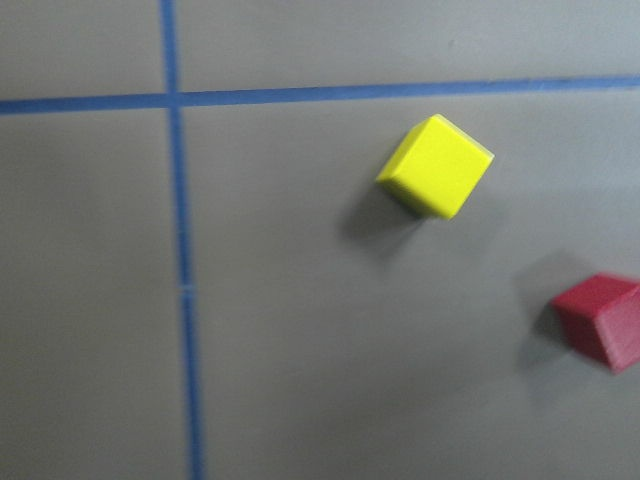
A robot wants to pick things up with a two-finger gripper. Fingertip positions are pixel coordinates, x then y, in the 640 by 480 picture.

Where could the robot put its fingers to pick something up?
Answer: [[409, 230], [450, 118]]

